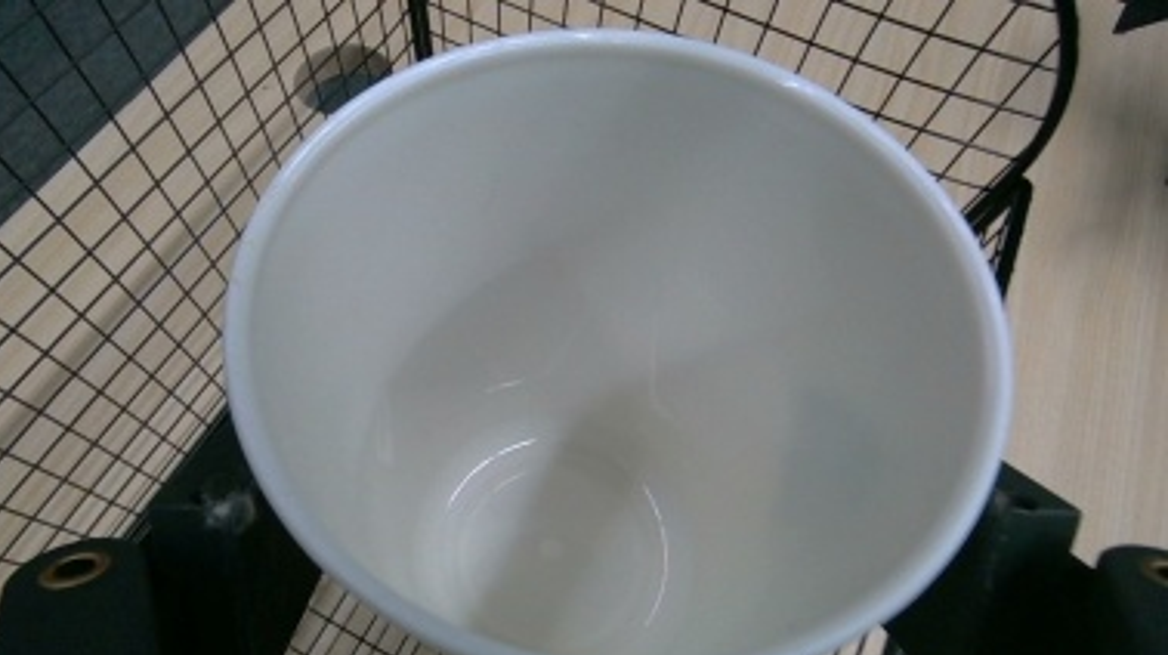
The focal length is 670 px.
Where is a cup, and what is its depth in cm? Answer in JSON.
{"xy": [619, 344], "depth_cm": 10.4}
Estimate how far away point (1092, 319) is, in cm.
28.3
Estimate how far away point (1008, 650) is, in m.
0.069
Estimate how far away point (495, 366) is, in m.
0.112
